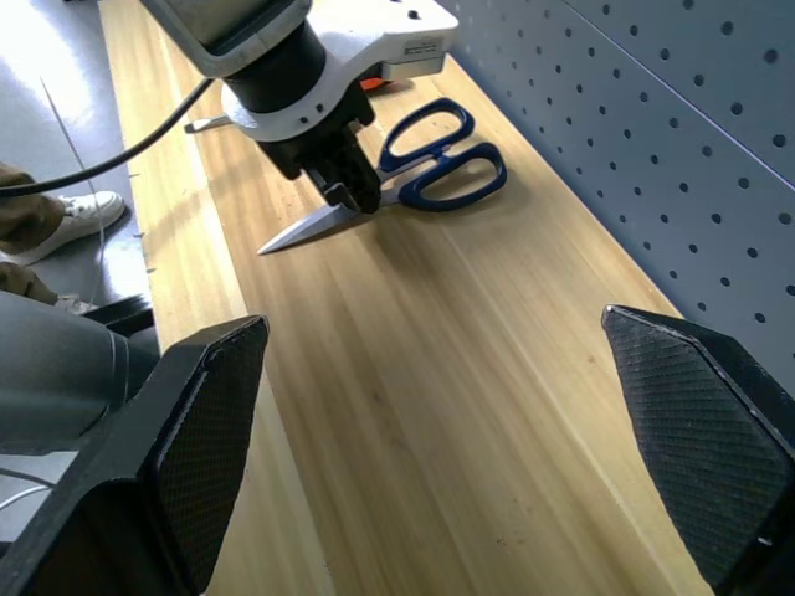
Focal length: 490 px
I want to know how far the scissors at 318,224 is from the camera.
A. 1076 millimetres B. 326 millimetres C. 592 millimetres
B. 326 millimetres
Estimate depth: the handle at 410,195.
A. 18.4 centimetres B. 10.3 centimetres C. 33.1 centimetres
C. 33.1 centimetres
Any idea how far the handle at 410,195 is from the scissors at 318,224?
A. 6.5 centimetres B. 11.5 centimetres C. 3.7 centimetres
A. 6.5 centimetres
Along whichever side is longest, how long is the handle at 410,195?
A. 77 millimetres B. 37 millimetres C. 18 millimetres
A. 77 millimetres
